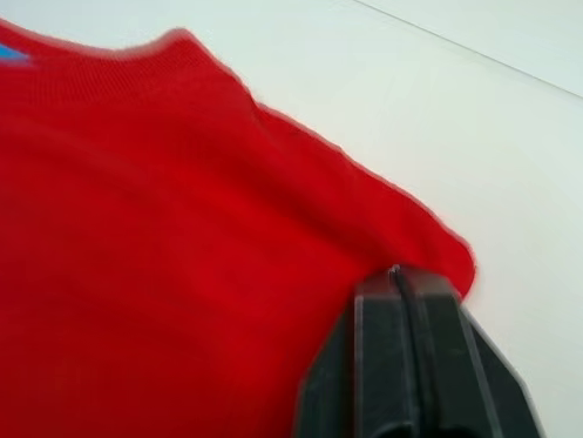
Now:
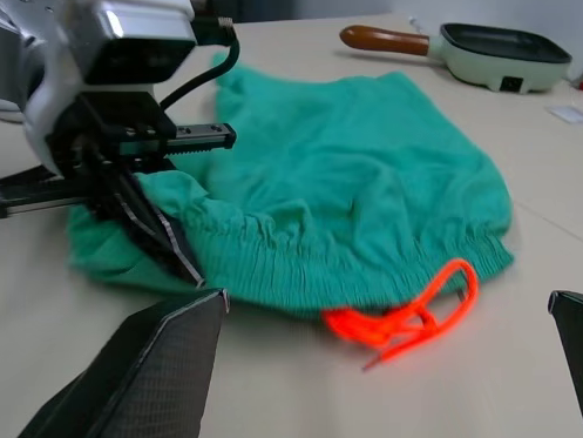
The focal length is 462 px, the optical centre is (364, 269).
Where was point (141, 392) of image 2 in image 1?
on the gripper
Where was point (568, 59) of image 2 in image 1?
out of view
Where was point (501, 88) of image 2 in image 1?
out of view
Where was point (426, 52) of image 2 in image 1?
out of view
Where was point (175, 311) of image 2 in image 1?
on the gripper
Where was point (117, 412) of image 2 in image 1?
on the gripper
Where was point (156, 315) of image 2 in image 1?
on the gripper
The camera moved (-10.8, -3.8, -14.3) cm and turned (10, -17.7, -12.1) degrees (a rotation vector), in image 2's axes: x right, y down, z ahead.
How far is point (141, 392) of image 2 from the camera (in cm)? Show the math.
Match in image 1: it moves with the camera, so can't triangulate
Depth ≈ 6.3 cm
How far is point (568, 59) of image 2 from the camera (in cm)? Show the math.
Match in image 1: out of view, so can't triangulate
Depth ≈ 62.4 cm
